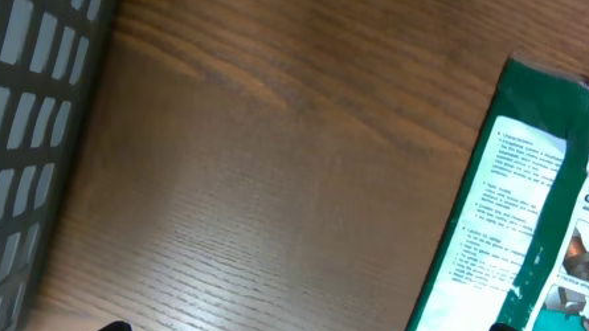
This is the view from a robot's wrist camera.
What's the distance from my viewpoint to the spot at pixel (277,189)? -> Its depth is about 11.7 inches.
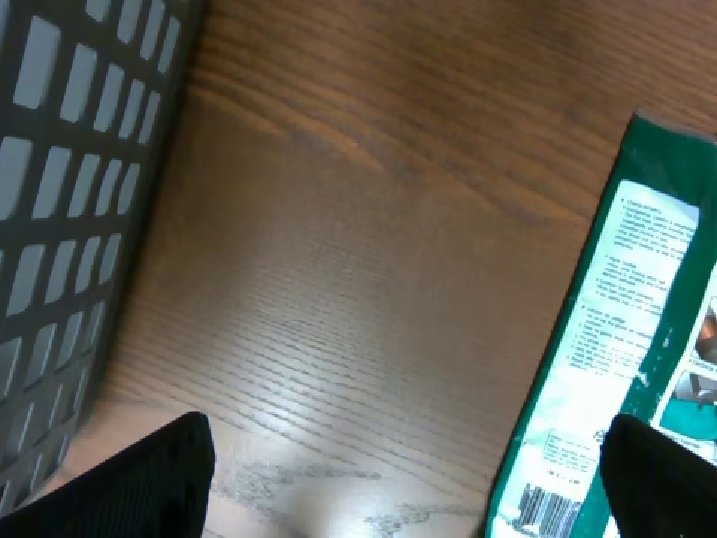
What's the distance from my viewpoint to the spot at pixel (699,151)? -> Its depth is about 10.9 inches.
